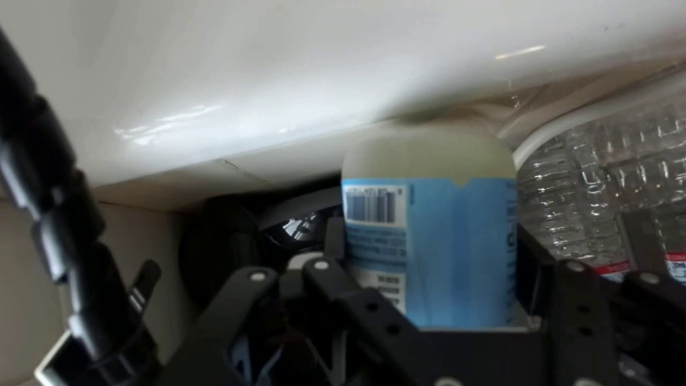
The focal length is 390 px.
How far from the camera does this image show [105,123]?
127 mm

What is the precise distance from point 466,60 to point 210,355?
0.390 ft

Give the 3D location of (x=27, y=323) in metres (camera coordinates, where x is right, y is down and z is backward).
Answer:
(-0.132, 0.054, -0.164)

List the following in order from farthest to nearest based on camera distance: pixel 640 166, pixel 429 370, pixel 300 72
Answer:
pixel 640 166, pixel 300 72, pixel 429 370

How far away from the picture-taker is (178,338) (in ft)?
0.88

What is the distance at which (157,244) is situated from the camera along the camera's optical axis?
0.27 metres

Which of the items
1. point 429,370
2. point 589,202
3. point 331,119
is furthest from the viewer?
point 589,202

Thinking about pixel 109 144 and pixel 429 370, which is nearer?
pixel 429 370

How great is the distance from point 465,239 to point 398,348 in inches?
2.37

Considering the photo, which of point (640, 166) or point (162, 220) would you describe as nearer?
point (640, 166)

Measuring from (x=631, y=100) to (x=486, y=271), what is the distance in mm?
139

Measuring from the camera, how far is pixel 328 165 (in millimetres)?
233

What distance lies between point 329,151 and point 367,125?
36mm

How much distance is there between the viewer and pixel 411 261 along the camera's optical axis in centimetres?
13.1

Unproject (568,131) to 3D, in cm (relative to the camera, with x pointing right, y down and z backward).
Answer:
(13.4, -3.8, -23.6)

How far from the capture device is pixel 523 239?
14.1cm

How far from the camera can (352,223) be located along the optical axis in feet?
0.47

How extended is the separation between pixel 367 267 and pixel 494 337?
0.05m

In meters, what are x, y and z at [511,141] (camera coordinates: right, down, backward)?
(0.110, -0.035, -0.260)

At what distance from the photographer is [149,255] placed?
25.6 cm

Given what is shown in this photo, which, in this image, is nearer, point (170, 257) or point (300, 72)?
point (300, 72)

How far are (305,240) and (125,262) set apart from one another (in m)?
0.11

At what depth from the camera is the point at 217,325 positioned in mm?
93
